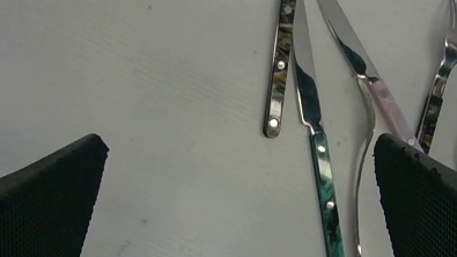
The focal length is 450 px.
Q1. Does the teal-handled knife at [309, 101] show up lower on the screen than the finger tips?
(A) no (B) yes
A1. A

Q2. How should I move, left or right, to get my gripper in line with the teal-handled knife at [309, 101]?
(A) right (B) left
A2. A

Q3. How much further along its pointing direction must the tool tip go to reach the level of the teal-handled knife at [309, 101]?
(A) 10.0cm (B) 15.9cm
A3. B

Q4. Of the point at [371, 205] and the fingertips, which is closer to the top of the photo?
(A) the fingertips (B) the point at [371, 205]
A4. A

